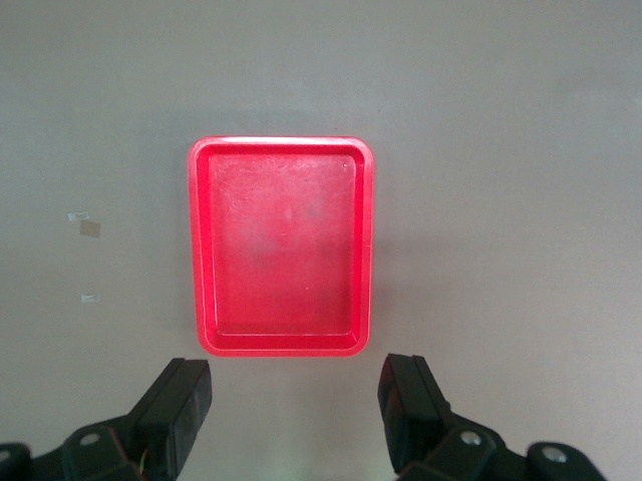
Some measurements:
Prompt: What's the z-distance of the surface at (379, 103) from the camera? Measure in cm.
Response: 56.3

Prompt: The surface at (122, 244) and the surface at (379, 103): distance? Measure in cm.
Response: 44.4

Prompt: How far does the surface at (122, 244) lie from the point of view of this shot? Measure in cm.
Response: 59.8

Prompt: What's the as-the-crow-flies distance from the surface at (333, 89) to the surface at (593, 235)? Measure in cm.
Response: 46.3

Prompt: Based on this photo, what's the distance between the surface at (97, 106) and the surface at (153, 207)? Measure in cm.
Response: 16.4

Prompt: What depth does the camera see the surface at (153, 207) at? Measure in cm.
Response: 58.8

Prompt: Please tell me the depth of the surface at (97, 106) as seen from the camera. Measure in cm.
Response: 55.9

